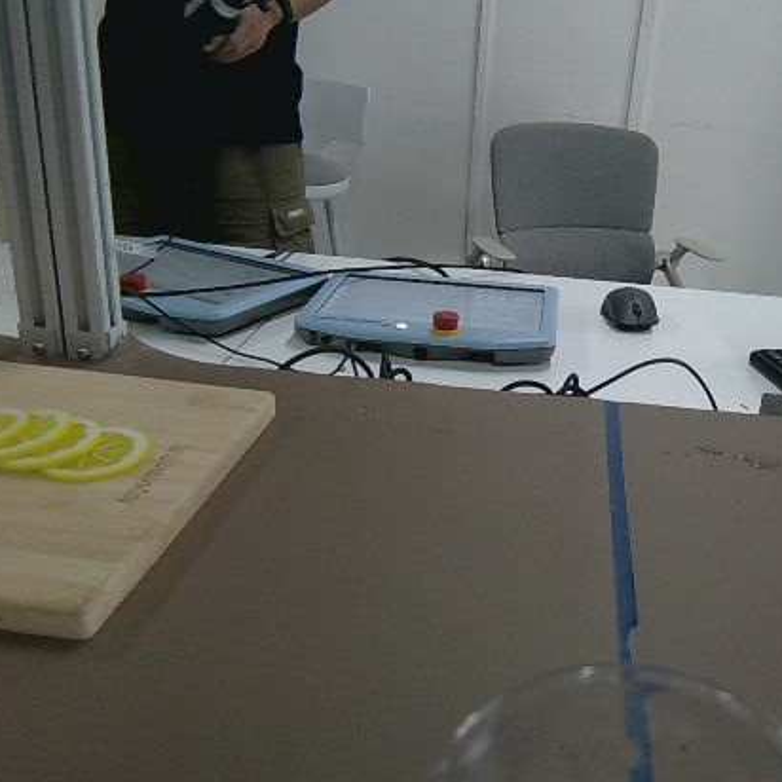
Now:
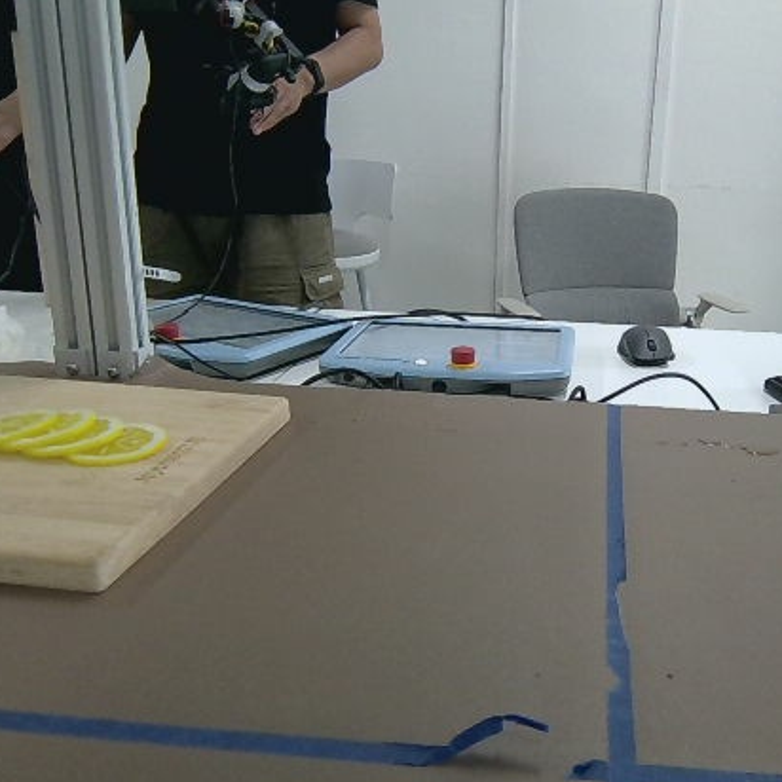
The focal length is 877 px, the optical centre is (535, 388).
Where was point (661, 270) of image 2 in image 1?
[638, 211]
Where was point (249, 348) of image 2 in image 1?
[221, 304]
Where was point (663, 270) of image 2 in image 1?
[640, 211]
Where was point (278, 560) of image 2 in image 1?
[274, 598]
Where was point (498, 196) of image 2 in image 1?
[473, 125]
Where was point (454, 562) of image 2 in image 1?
[460, 602]
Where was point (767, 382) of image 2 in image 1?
[753, 355]
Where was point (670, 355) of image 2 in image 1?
[655, 321]
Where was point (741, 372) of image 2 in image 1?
[724, 340]
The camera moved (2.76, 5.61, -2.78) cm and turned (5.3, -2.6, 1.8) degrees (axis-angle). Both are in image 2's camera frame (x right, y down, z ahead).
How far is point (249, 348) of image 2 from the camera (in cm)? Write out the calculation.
Same point in image 1: (221, 304)
Lens distortion: small
Without the rotation = (221, 304) rotated by (-5.3, 2.6, -1.8) degrees = (265, 395)
Parallax in y = 395 - 348 = 47 px
Pixels from centre = 395 - 388 = 7 px
Depth = (focal length * move down - pixels from centre * move ahead) / parallax = (877 * 5.61 - 7 * (-2.78)) / 47 = (4919.97 - (-19.46)) / 47 = 4939.43 / 47 = 105.1 cm
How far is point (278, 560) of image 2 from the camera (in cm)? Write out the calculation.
Same point in image 1: (274, 598)
Lens distortion: small
Without the rotation = (274, 598) rotated by (-5.3, 2.6, -1.8) degrees = (318, 690)
Parallax in y = 690 - 560 = 130 px
Pixels from centre = 690 - 388 = 302 px
Depth = (focal length * move down - pixels from centre * move ahead) / parallax = (877 * 5.61 - 302 * (-2.78)) / 130 = (4919.97 - (-839.56)) / 130 = 5759.53 / 130 = 44.3 cm
